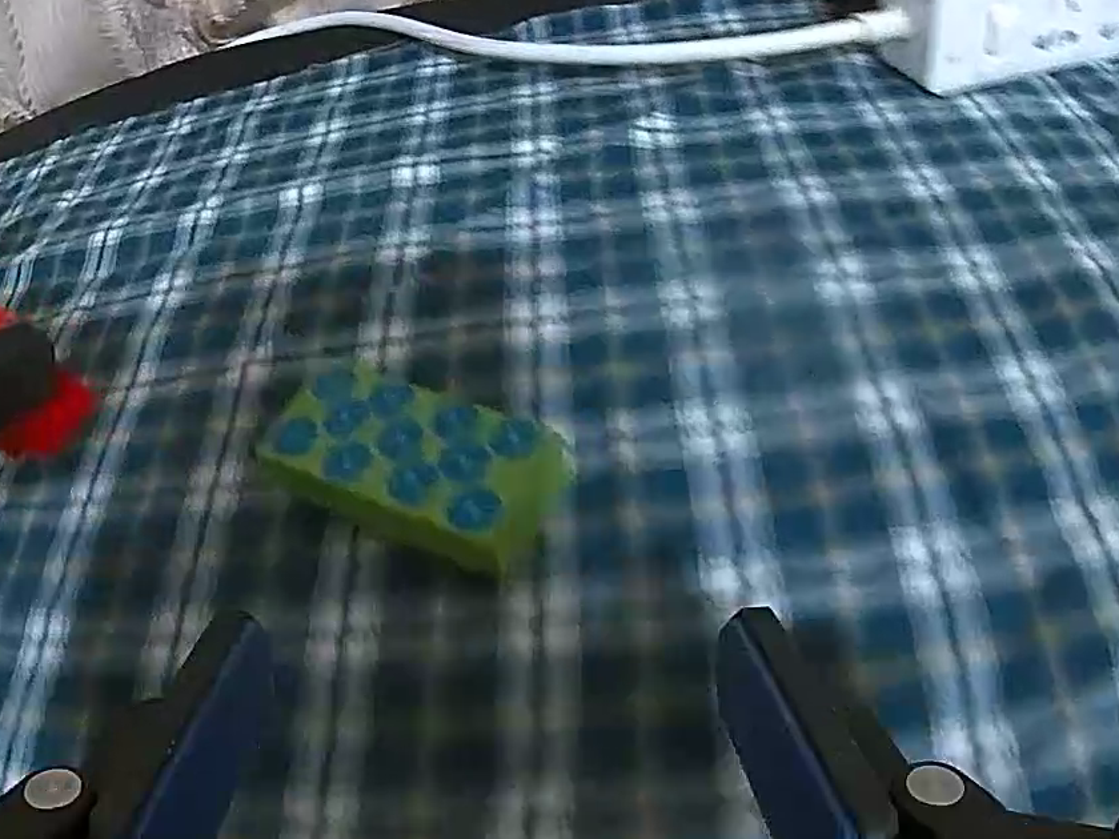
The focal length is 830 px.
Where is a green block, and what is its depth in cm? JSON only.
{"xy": [445, 477], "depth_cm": 15.7}
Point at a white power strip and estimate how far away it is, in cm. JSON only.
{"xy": [986, 13], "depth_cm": 21.6}
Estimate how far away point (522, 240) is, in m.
0.220
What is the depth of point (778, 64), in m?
0.260
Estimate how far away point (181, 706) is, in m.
0.087
